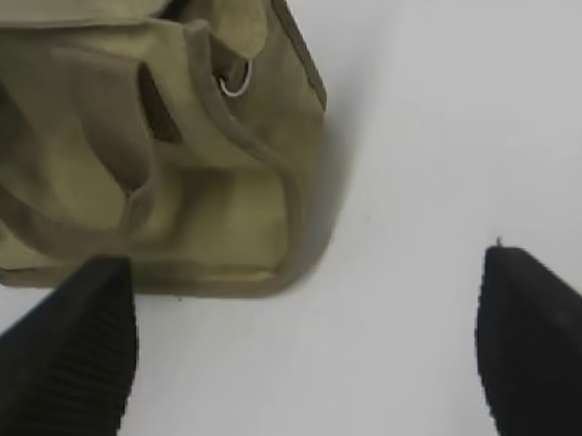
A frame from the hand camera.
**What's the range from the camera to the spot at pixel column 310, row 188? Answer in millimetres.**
Approx. 492 mm.

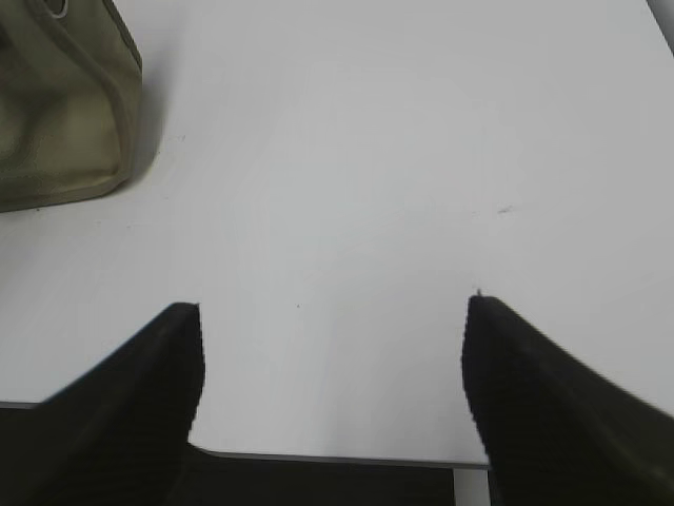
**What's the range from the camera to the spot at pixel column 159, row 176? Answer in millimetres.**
Approx. 441 mm.

